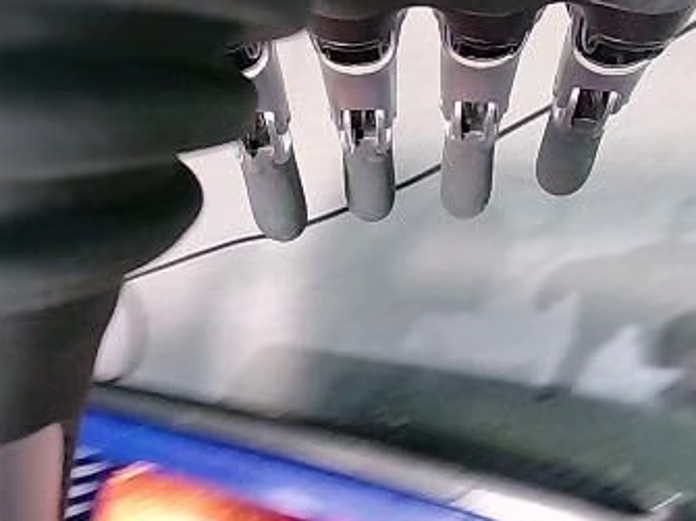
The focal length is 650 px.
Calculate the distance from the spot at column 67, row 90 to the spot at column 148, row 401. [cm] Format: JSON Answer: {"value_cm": 30.6}
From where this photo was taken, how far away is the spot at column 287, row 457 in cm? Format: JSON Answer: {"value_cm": 25.9}
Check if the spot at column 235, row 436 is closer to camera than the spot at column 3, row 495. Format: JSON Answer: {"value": false}
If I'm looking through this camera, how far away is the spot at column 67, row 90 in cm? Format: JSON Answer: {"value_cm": 4.9}
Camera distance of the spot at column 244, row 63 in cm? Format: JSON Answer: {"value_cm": 11.2}
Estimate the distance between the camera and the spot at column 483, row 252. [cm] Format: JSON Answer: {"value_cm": 51.7}
